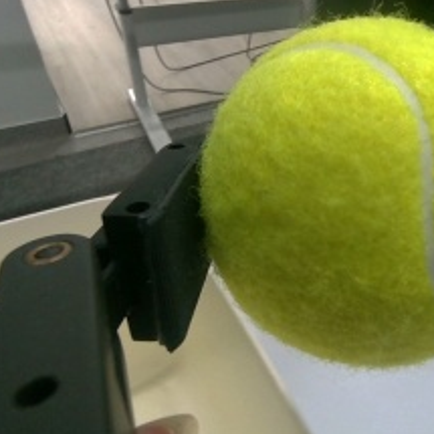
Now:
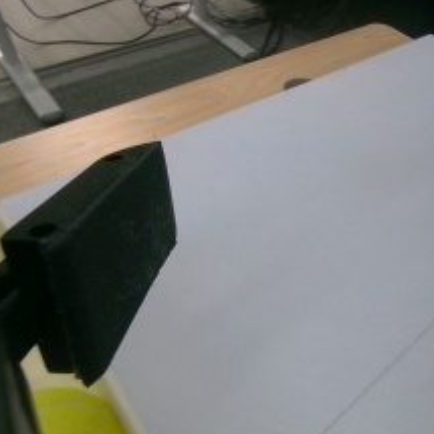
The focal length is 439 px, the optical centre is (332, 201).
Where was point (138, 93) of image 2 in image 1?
hidden
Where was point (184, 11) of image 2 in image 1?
hidden
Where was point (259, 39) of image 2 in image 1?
hidden
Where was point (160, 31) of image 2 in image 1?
hidden
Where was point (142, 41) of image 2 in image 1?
hidden
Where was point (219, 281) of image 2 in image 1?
hidden
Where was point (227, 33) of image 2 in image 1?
hidden
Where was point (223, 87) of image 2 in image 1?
hidden
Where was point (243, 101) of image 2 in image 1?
hidden
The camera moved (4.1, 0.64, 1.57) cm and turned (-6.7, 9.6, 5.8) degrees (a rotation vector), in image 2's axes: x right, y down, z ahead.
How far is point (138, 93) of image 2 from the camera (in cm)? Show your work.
Same point in image 1: hidden, so can't triangulate
Depth by eye: about 155.2 cm
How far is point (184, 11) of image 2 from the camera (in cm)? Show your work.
Same point in image 1: hidden, so can't triangulate
Depth by eye: about 199.0 cm
